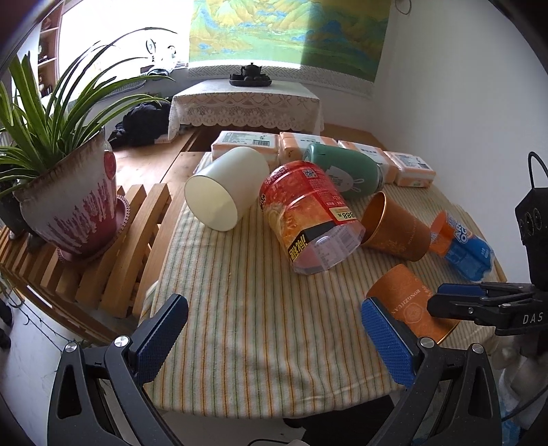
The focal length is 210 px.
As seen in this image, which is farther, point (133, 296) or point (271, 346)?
point (133, 296)

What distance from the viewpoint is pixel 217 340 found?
164 mm

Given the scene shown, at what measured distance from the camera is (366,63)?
1.153m

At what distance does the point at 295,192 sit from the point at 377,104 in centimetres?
184.1

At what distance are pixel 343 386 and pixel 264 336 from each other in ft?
0.287

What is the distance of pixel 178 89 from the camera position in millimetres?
1243

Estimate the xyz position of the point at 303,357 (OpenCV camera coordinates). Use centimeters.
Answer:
(2.4, 10.9, 16.3)

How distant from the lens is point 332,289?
0.214 metres

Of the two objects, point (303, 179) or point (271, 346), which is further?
point (303, 179)

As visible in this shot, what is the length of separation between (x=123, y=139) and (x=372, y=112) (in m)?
1.951

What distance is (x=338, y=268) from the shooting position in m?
0.233

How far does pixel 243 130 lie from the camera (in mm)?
965

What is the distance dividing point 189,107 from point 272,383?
1.085 metres

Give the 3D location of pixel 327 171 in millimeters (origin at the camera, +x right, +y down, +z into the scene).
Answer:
(69, -83, 268)

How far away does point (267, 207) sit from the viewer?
0.215 metres

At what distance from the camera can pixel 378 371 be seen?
153 millimetres

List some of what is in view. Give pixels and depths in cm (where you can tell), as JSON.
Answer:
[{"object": "potted plant", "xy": [69, 205]}, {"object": "white cup", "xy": [225, 189], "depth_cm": 20.2}, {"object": "red noodle tub", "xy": [308, 213], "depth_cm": 17.9}, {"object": "striped cloth", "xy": [257, 292], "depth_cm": 20.3}, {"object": "green flask", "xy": [346, 171], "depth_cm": 27.0}]

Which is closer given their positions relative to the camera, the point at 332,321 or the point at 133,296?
the point at 332,321
